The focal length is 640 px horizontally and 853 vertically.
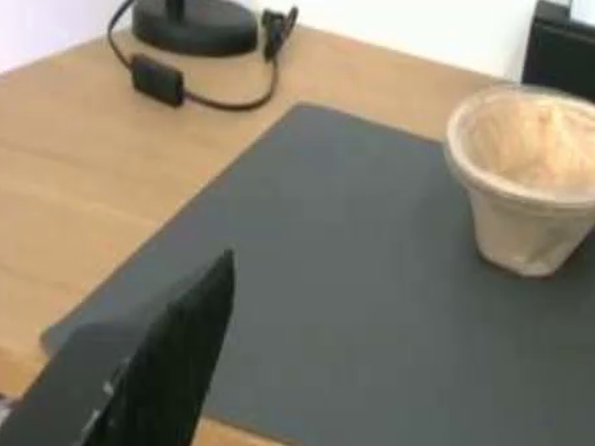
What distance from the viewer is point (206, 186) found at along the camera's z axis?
0.523 m

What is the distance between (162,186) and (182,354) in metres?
0.423

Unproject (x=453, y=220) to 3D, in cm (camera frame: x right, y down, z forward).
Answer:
(12.6, -0.2, 50.9)

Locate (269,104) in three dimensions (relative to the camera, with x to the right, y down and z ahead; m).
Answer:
(-0.026, -0.089, 0.680)

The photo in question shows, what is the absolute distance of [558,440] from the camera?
32.4 cm

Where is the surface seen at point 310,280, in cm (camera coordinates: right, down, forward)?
(0.9, 2.9, 43.1)

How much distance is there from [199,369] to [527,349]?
31.4cm

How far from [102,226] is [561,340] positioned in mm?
316

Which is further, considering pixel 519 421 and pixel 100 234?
pixel 100 234

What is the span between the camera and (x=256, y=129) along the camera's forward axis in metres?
0.625

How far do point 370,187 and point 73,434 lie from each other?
469 millimetres

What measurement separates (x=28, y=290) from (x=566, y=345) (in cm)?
33.1

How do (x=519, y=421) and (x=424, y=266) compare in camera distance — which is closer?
(x=519, y=421)

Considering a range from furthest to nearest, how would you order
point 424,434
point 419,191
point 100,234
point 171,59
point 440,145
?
point 171,59, point 440,145, point 419,191, point 100,234, point 424,434

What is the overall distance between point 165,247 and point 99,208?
0.067 meters

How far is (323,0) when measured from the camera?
3.101 feet

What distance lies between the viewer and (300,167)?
56.2 centimetres

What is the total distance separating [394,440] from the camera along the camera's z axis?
0.324m

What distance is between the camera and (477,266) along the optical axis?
45.7 centimetres

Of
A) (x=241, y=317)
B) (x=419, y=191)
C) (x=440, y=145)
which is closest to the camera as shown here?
(x=241, y=317)

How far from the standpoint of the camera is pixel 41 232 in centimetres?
46.2

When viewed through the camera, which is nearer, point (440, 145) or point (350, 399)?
point (350, 399)

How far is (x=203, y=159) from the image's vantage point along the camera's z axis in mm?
566
